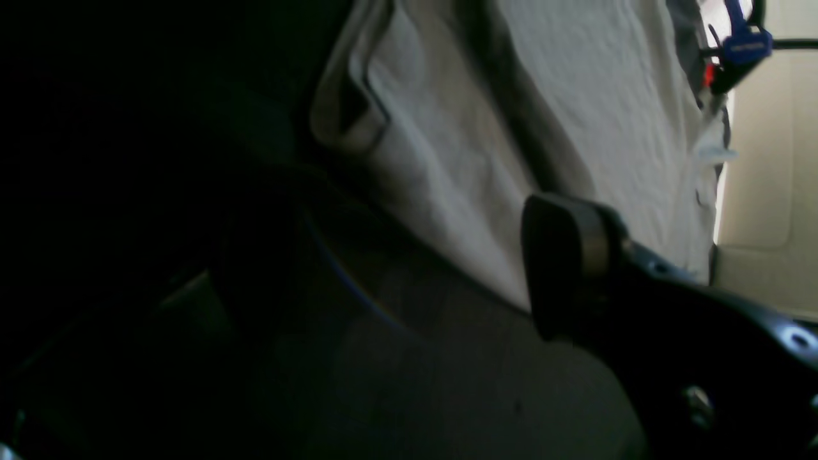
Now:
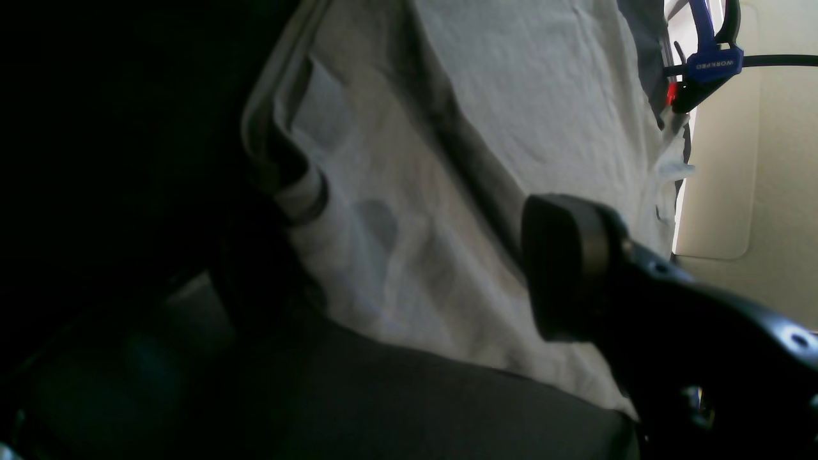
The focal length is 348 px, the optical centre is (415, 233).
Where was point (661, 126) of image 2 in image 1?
[700, 106]
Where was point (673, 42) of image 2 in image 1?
[707, 25]
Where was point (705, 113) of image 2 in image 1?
[744, 98]
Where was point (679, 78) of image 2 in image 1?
[714, 59]
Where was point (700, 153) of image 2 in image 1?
[740, 137]
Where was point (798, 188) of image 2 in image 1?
out of view
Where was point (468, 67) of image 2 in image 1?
[516, 26]
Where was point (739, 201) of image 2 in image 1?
[782, 187]
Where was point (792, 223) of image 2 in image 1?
out of view
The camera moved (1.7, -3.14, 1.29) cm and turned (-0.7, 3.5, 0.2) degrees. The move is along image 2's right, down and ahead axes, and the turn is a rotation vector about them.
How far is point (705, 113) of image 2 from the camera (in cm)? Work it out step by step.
Same point in image 1: (744, 98)
Lens distortion: small
Without the rotation = (744, 98) rotated by (0.7, -3.5, -0.2) degrees = (707, 99)
Parallax in y = 99 - 113 = -14 px
Pixels from centre = 99 - 233 = -134 px
Depth = (focal length * move down - pixels from centre * move ahead) / parallax = (348 * (-3.14) - (-134) * 1.29) / (-14) = (-1092.72 - (-172.86)) / (-14) = -919.86 / (-14) = 65.7 cm
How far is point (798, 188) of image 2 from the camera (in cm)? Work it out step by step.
Same point in image 1: out of view, so can't triangulate
Estimated depth: about 57.8 cm
